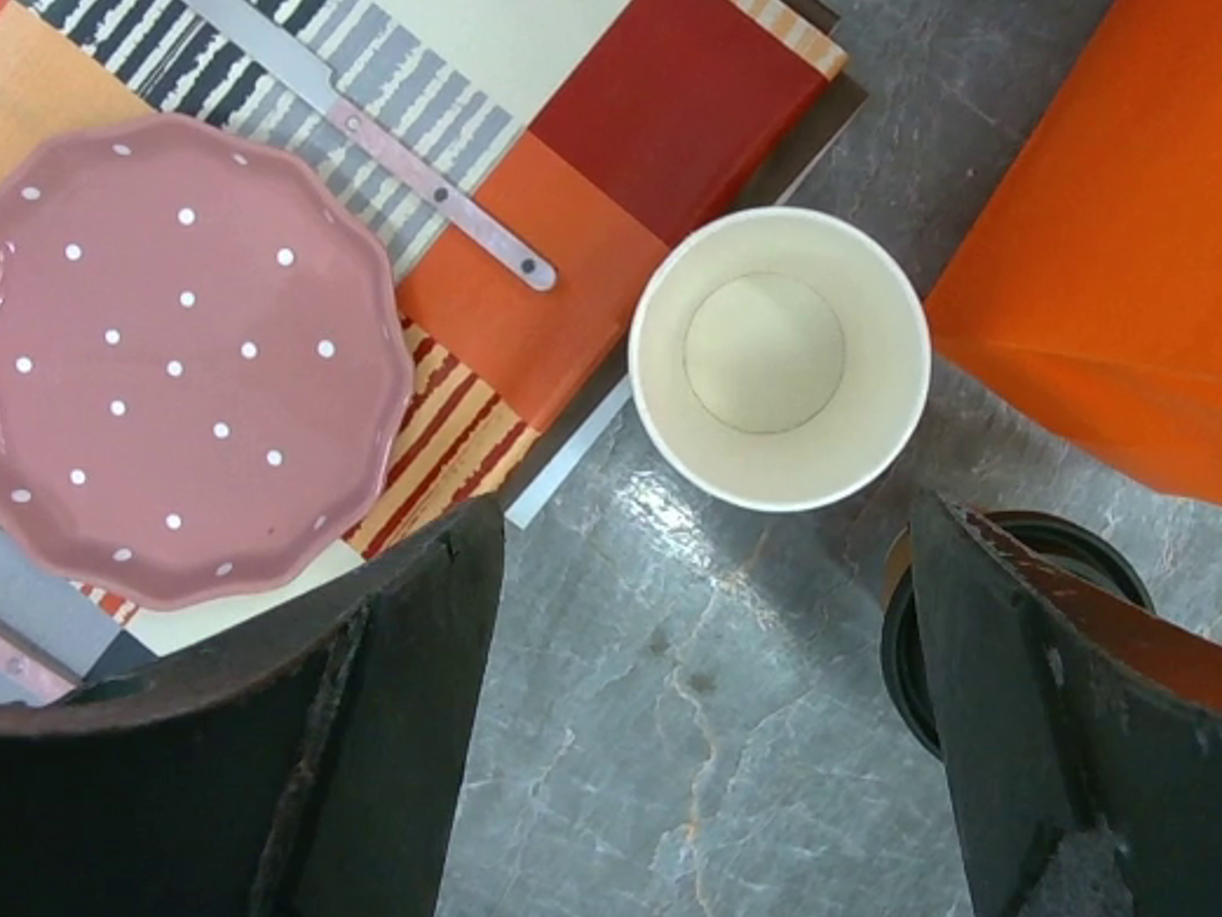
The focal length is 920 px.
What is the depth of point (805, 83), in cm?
36.9
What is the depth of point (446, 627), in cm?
11.8
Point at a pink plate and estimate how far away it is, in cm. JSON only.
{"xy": [181, 364], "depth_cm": 37.8}
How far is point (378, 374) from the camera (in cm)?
37.5
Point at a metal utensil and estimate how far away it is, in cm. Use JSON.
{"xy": [249, 26], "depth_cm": 37.6}
